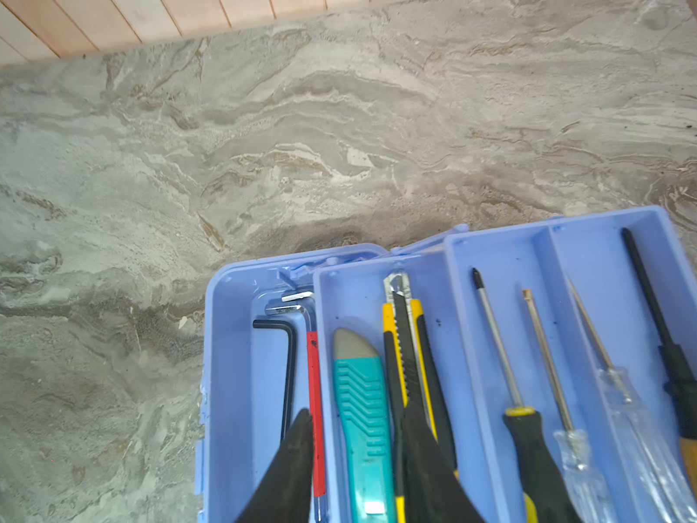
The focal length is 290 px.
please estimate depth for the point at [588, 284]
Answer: 16.9 centimeters
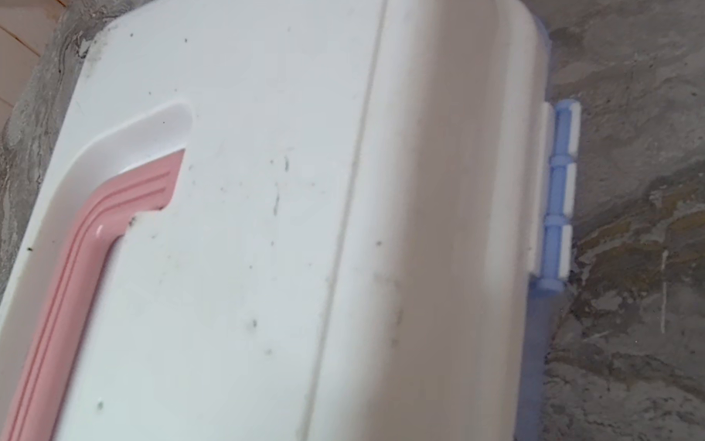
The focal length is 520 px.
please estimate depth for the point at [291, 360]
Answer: 8.8 centimeters
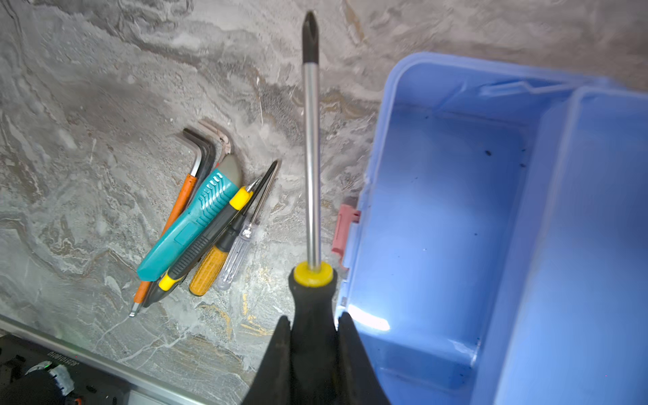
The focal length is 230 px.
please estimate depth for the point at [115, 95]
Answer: 27.6 centimeters
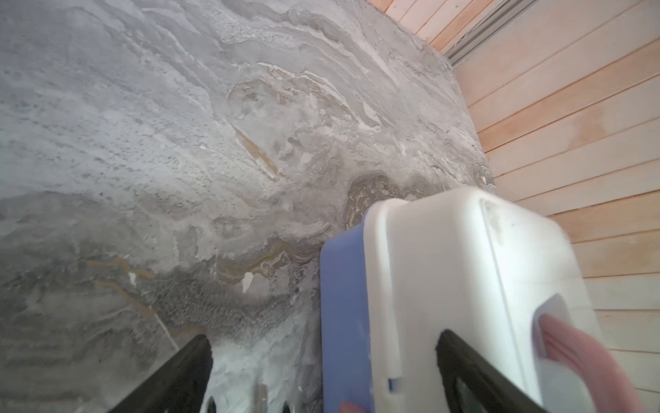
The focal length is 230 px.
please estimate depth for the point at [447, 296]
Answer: 9.7 centimeters
